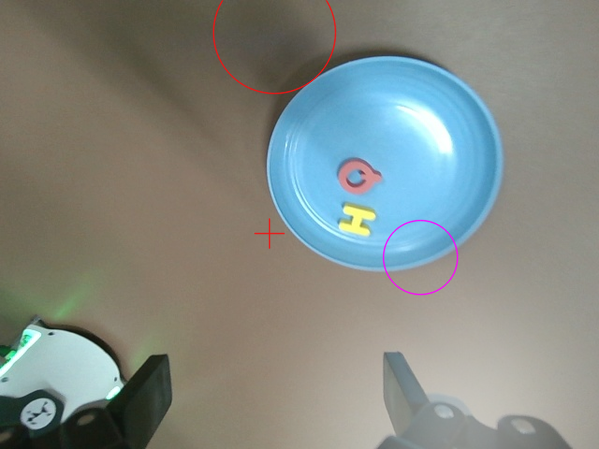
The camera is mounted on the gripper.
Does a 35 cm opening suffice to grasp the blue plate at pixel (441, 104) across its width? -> yes
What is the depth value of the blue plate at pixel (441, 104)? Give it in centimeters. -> 28.6 cm
